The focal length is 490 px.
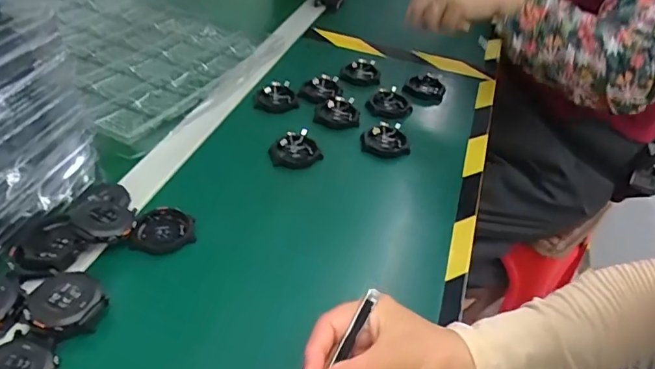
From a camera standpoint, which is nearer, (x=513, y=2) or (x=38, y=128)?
(x=38, y=128)

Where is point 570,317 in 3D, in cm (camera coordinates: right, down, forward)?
(17.2, 9.4, 34.9)

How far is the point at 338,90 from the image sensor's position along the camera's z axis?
2.177 ft

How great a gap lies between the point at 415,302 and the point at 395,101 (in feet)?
1.035

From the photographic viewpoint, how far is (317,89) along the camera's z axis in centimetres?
66.9

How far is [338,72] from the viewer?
701 millimetres

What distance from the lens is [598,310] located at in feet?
1.158

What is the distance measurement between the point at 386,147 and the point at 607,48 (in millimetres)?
288

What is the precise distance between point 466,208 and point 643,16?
38.1 centimetres

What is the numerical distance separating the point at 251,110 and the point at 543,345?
16.67 inches

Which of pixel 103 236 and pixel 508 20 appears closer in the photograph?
pixel 103 236

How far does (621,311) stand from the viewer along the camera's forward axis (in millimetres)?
355

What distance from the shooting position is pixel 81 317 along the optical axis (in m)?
0.355

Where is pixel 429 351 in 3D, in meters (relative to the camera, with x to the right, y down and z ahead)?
(0.063, 0.103, 0.303)

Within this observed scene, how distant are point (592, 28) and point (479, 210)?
1.161 ft

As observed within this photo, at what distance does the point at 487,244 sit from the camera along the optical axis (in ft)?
3.157

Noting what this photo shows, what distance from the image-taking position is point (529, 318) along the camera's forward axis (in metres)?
0.348

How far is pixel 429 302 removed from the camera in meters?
0.766

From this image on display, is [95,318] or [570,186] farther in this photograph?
[570,186]

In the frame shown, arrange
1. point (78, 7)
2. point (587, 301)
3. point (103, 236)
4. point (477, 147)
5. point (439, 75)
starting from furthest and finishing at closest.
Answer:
point (78, 7) → point (439, 75) → point (477, 147) → point (103, 236) → point (587, 301)

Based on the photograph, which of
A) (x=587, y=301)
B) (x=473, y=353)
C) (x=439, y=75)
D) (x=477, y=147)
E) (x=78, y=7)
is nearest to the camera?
(x=473, y=353)

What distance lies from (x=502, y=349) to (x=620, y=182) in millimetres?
697

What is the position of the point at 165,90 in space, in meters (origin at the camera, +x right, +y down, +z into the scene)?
(-0.208, -0.120, 0.633)
